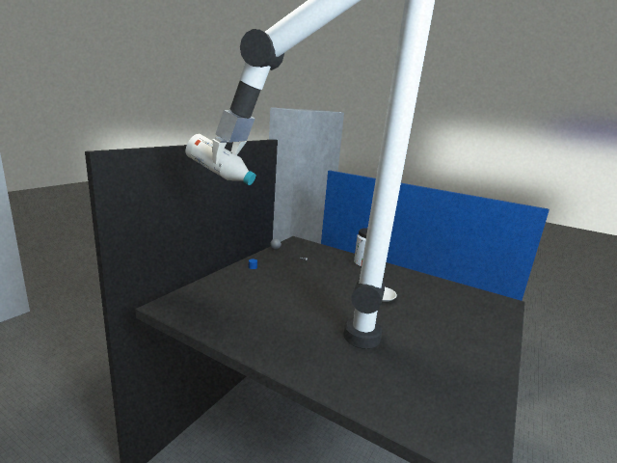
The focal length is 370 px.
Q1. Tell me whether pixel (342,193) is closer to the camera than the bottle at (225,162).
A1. No.

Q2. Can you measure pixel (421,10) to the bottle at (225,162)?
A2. Around 0.48 m.

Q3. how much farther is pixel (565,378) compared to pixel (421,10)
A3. Around 1.21 m.

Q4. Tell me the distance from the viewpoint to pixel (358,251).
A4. Around 1.28 m.

